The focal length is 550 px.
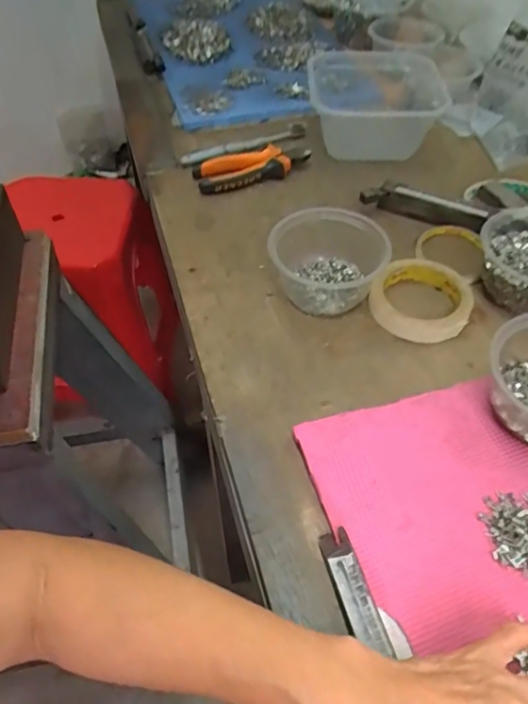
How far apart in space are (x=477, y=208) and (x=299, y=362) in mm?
285

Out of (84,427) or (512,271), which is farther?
(84,427)

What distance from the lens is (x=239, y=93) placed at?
812 mm

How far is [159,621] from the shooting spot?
30.8 cm

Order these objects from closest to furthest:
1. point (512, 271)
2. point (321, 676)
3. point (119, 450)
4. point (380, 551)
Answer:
1. point (321, 676)
2. point (380, 551)
3. point (512, 271)
4. point (119, 450)

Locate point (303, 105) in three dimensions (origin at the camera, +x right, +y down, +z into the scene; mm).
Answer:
(56, -352, 789)

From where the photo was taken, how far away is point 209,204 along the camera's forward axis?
0.654 meters

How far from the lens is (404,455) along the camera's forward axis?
1.436 feet

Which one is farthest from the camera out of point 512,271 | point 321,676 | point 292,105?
point 292,105

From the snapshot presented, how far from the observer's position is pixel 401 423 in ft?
1.496

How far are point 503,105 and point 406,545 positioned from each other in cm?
61.3

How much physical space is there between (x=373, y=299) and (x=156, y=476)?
79.0cm

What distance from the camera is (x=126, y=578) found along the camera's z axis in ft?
1.086

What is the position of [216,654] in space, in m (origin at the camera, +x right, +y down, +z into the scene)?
(-0.025, 0.162, 0.296)

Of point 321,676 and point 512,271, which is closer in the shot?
point 321,676

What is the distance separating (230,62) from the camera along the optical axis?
854 millimetres

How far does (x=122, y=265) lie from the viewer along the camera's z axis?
0.943 metres

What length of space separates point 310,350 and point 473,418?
0.503 feet

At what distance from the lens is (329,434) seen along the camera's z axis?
1.469ft

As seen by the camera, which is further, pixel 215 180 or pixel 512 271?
pixel 215 180

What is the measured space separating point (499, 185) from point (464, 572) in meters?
0.471

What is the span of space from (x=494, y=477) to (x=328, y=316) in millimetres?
209

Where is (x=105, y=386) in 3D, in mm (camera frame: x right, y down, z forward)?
(-269, 58, 937)
